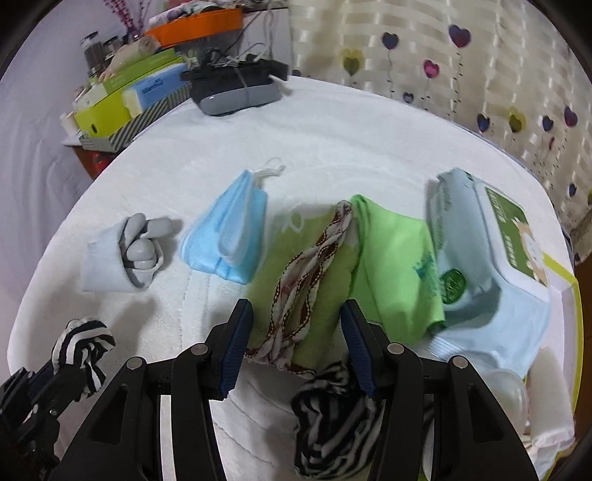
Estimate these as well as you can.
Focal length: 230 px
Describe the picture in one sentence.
Two black gripper fingers reach over a white-covered table scattered with cloths, a blue face mask, a grey bundled fabric item and a light blue package, with boxes and a heart-patterned curtain behind.
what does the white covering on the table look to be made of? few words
Fabric, like a bedsheet
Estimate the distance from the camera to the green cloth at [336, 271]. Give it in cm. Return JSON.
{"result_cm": 12.4}
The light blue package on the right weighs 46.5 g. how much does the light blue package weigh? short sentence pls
The light blue package weighs 46.5 g.
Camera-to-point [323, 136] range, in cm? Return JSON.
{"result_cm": 24.7}
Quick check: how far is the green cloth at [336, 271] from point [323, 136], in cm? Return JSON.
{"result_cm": 19.1}
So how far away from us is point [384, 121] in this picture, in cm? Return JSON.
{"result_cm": 27.5}
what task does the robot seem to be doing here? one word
Tidying
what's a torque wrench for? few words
Tightening bolts to a set torque
